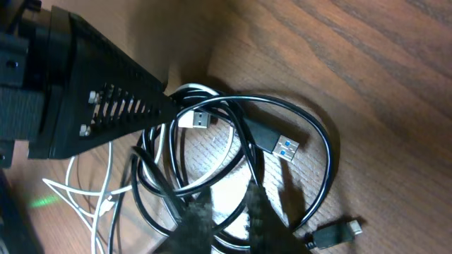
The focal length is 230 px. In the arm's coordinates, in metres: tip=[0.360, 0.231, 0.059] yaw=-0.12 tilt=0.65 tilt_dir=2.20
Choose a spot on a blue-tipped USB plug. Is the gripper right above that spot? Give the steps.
Blue-tipped USB plug: at (279, 144)
Spot straight below the gripper: (270, 181)
Gap right in the picture ≈ 0.009 m
Gap up in the picture ≈ 0.026 m
Picture right, in the arm's axes = (cos(yaw), sin(yaw)) = (cos(-0.12), sin(-0.12)) = (0.993, -0.120)
Picture up, in the arm's axes = (-sin(yaw), cos(yaw)) = (0.120, 0.993)
Move = gap right · picture right + gap up · picture up = 0.009 · (0.993, -0.120) + 0.026 · (0.120, 0.993) = (0.012, 0.025) m
Goal = tip + move = (0.360, 0.231) + (0.012, 0.025) = (0.372, 0.256) m
Distance to move = √(0.012² + 0.025²) = 0.028 m
Lined up (within 0.02 m)? 0.028 ≥ 0.02, so no
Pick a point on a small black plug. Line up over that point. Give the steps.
Small black plug: at (335, 231)
Spot straight below the gripper: (270, 181)
Gap right in the picture ≈ 0.040 m
Gap up in the picture ≈ -0.024 m
Picture right, in the arm's axes = (cos(yaw), sin(yaw)) = (cos(-0.12), sin(-0.12)) = (0.993, -0.120)
Picture up, in the arm's axes = (-sin(yaw), cos(yaw)) = (0.120, 0.993)
Move = gap right · picture right + gap up · picture up = 0.040 · (0.993, -0.120) + (-0.024) · (0.120, 0.993) = (0.037, -0.029) m
Goal = tip + move = (0.360, 0.231) + (0.037, -0.029) = (0.397, 0.202) m
Distance to move = √(0.037² + (-0.029)²) = 0.047 m
Lined up before moving (within 0.02 m)? 0.047 ≥ 0.02, so no
